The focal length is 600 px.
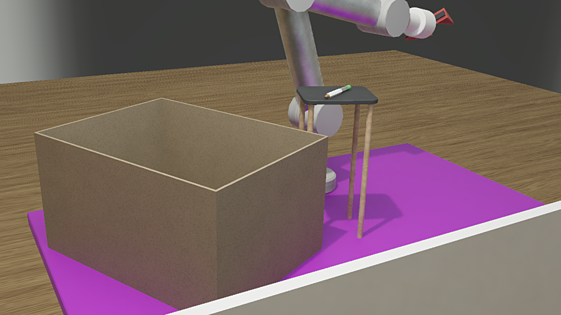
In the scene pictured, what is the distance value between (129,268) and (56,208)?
186 mm

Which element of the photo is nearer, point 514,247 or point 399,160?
point 514,247

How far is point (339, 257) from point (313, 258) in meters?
0.047

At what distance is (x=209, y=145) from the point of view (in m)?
1.195

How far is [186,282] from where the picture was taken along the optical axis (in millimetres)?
888

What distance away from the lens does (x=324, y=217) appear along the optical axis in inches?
48.56

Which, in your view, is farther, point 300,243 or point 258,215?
point 300,243

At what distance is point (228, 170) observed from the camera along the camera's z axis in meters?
1.184

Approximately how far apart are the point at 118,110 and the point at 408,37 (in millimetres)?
755

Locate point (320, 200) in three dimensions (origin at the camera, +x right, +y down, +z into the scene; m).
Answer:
(0.072, 0.077, 1.063)

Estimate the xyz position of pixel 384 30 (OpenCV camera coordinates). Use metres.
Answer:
(0.225, -0.274, 1.286)

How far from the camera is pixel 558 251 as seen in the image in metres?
0.926

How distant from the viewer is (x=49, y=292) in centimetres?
221.3

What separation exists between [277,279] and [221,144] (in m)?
0.313

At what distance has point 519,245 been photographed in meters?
0.867

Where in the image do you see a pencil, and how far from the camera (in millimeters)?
[337, 92], 1069 millimeters

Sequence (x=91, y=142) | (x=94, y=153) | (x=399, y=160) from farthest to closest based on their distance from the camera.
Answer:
(x=399, y=160) → (x=91, y=142) → (x=94, y=153)

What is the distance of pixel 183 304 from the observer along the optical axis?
906mm
